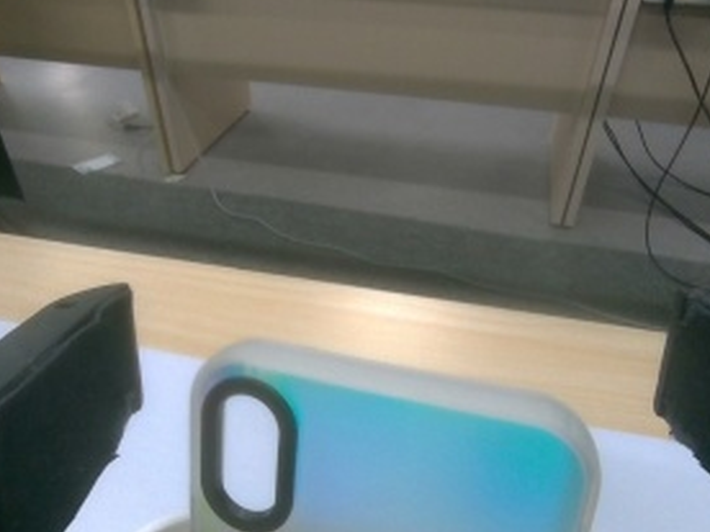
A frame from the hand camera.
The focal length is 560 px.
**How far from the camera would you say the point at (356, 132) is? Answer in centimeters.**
The camera is separated from the point at (356, 132) by 205.9 cm.

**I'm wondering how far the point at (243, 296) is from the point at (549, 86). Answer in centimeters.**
Measured in 3D, the distance from the point at (549, 86) to the point at (243, 296) is 126.8 cm.

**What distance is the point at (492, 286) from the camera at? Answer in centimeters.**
Seen from the camera, the point at (492, 286) lies at a depth of 145.5 cm.

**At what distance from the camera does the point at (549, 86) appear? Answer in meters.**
Looking through the camera, the point at (549, 86) is about 1.399 m away.

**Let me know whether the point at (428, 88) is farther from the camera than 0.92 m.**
Yes.

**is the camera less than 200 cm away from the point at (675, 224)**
Yes.

